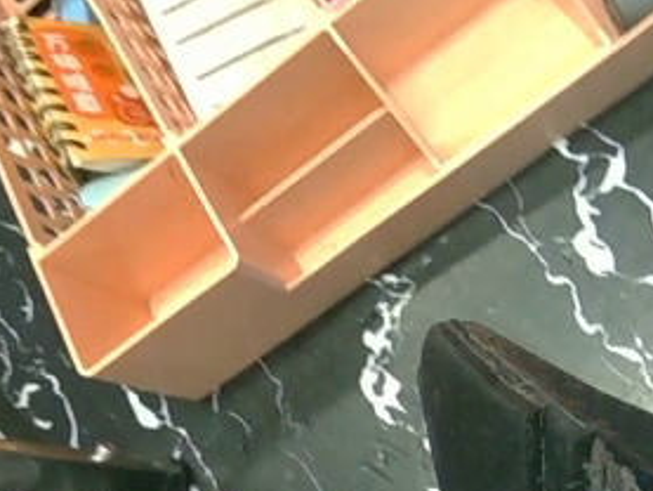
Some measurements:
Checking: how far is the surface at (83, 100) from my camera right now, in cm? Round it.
Approximately 45 cm.
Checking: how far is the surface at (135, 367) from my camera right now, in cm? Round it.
Approximately 38 cm.
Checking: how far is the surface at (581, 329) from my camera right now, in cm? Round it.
Approximately 39 cm.
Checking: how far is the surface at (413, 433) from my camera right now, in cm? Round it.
Approximately 40 cm.
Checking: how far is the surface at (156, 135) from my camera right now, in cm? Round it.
Approximately 46 cm.
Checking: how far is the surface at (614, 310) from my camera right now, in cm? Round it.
Approximately 39 cm.
